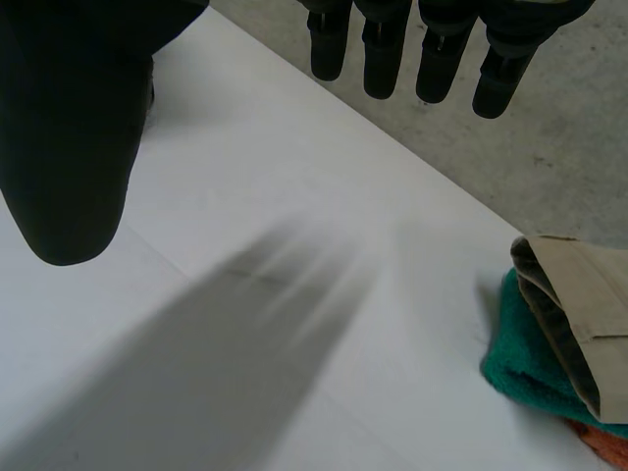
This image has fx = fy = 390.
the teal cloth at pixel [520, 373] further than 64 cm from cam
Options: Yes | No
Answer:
No
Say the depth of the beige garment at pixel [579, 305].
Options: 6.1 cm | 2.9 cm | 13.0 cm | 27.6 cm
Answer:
27.6 cm
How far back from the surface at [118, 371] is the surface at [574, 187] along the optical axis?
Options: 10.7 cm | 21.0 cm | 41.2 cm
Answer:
41.2 cm
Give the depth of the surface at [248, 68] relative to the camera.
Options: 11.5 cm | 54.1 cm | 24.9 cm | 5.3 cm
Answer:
54.1 cm
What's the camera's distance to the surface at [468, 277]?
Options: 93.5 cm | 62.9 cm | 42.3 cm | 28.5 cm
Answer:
42.3 cm
